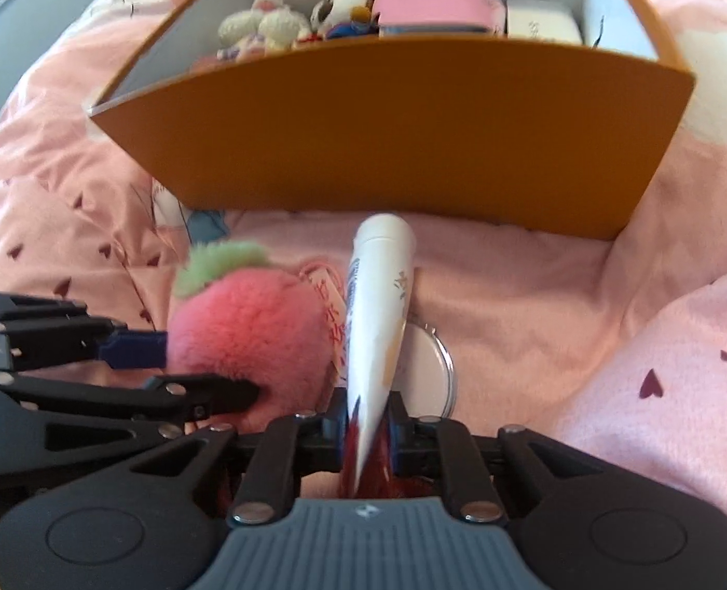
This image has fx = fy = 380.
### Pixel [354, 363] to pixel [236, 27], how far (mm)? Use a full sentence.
The segment joining pixel [354, 363] and pixel [236, 27] has a length of 276 mm.

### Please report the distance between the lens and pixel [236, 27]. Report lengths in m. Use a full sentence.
In camera coordinates, pixel [236, 27] has a depth of 0.239 m.

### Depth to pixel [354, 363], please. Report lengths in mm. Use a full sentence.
The camera sees pixel [354, 363] at a depth of 122 mm.

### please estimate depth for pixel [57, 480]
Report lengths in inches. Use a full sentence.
Looking through the camera, pixel [57, 480] is about 2.4 in away.

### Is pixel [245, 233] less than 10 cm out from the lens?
no

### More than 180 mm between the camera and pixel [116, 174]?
yes

